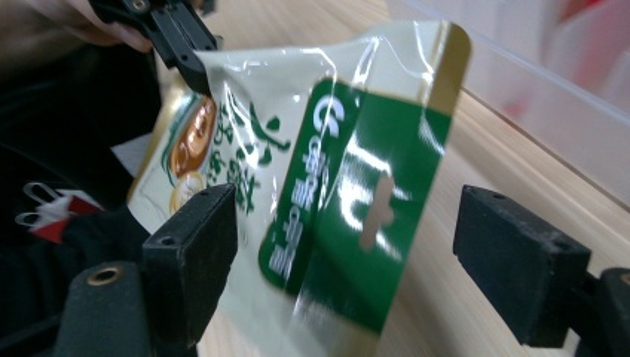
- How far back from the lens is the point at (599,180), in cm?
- 13.3 centimetres
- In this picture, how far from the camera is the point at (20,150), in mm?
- 379 millimetres
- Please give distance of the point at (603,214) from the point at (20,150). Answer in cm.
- 53.1 centimetres
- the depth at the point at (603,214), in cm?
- 13.4 centimetres
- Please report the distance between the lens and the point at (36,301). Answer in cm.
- 24.2 centimetres
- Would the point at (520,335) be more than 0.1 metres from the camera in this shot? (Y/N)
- N
